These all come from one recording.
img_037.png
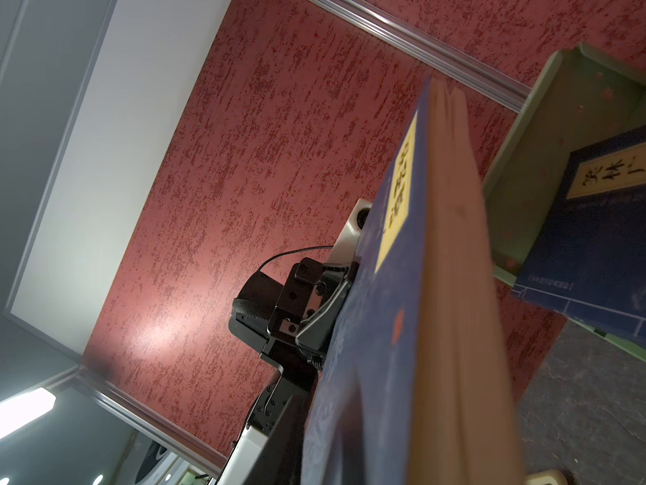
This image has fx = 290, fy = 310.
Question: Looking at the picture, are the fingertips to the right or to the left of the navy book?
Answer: left

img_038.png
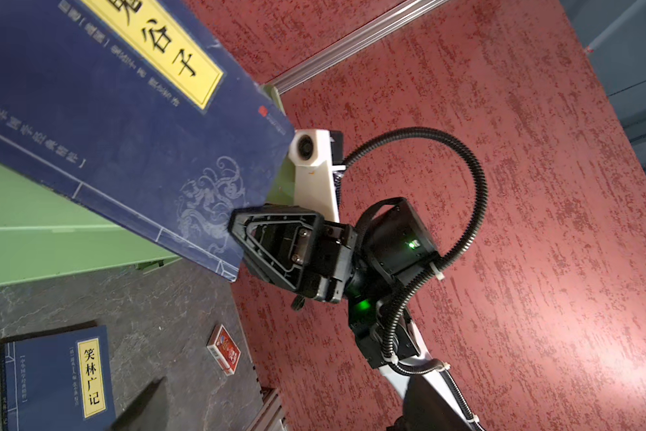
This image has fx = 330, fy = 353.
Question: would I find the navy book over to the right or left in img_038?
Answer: left

